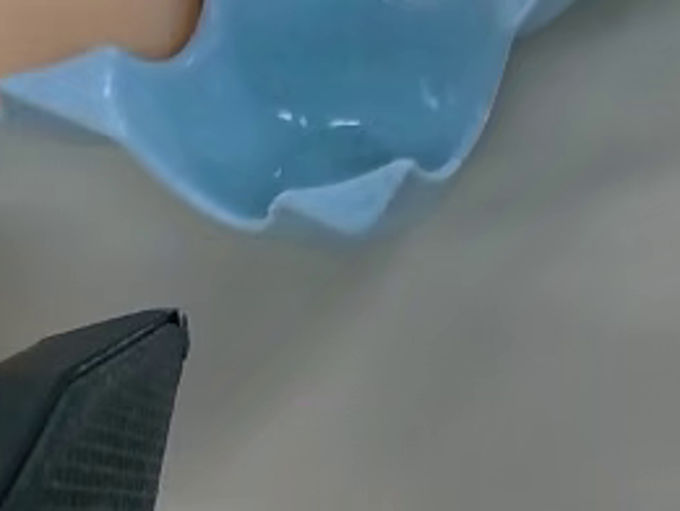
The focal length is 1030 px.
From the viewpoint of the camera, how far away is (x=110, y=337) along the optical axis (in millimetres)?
91

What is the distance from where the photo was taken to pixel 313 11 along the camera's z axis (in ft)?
0.523

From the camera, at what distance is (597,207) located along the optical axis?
6.45 inches

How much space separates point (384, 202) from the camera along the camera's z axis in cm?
13.0

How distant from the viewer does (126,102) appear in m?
0.141

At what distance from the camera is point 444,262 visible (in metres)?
0.164

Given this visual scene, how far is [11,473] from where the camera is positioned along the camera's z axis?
68 millimetres

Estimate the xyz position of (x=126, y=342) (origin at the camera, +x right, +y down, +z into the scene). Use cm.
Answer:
(-1.8, 0.8, 9.1)

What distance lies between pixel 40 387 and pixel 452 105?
96mm

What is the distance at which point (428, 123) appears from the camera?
0.525 feet

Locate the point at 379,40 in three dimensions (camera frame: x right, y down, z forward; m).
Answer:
(0.006, -0.033, 0.161)

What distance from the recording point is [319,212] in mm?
130

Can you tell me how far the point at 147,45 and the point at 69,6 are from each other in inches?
0.48

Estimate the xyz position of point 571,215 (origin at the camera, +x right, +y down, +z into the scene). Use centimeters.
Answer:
(3.8, -0.7, 16.5)
